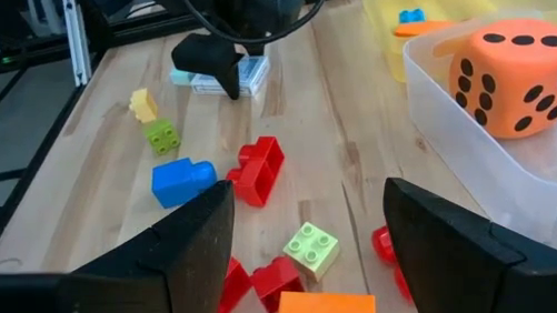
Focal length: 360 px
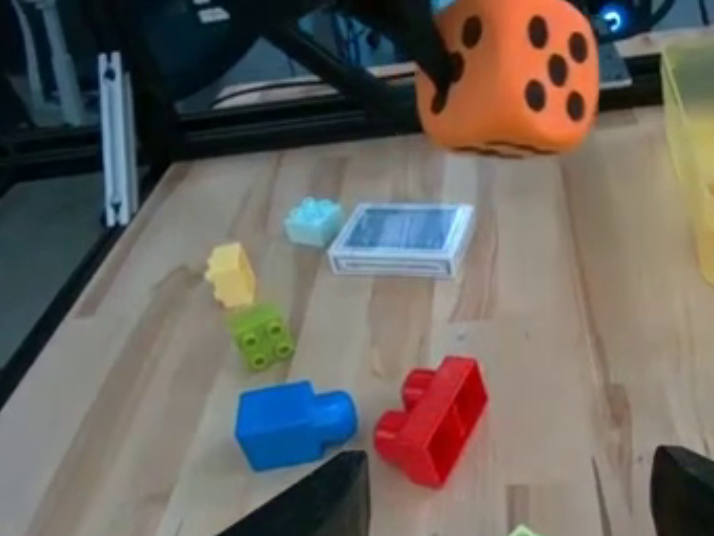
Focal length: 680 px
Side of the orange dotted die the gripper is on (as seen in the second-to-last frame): left
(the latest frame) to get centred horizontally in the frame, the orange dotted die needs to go left.
